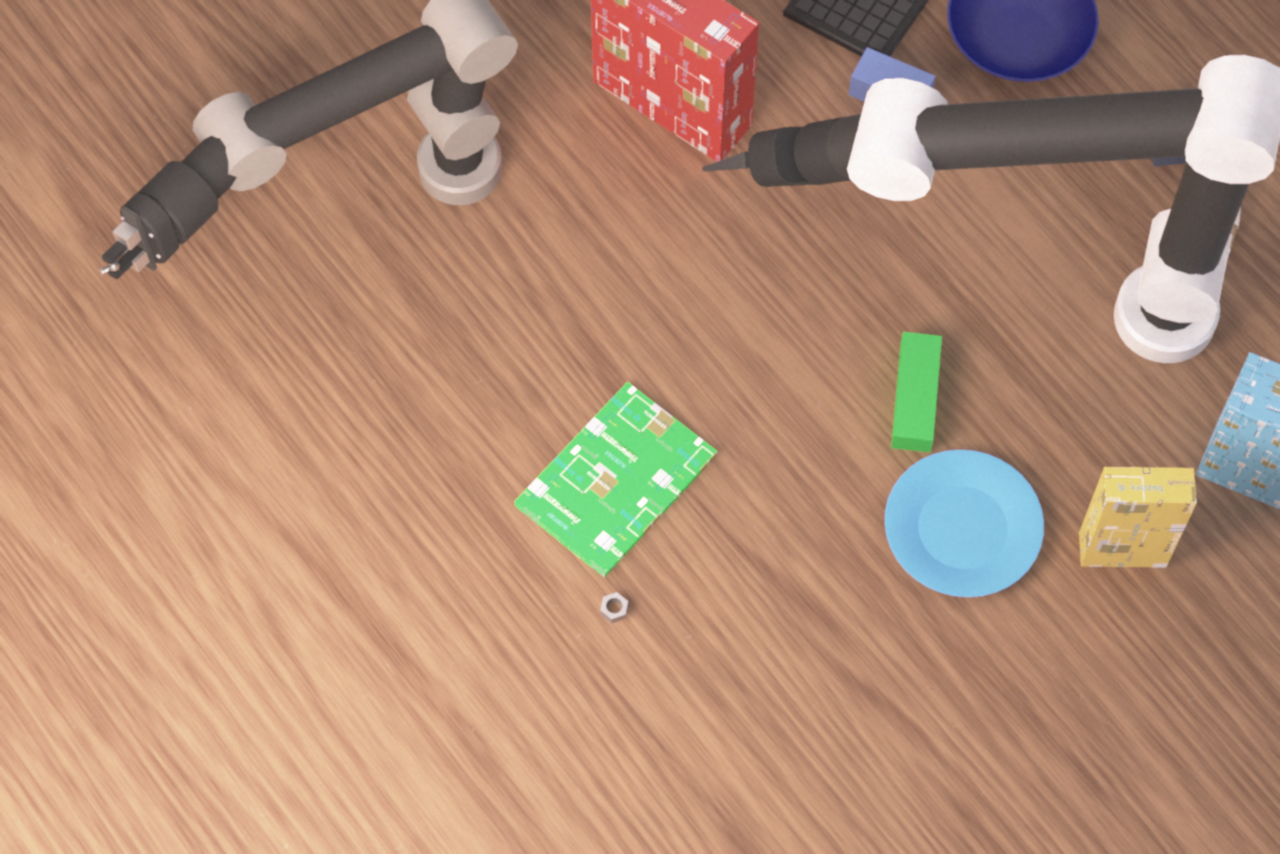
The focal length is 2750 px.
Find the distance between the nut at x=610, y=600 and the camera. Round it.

Estimated at 2.8 m.

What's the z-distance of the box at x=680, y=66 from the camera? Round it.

Approximately 2.9 m.

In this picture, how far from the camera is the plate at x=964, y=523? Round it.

I'd say 2.8 m.

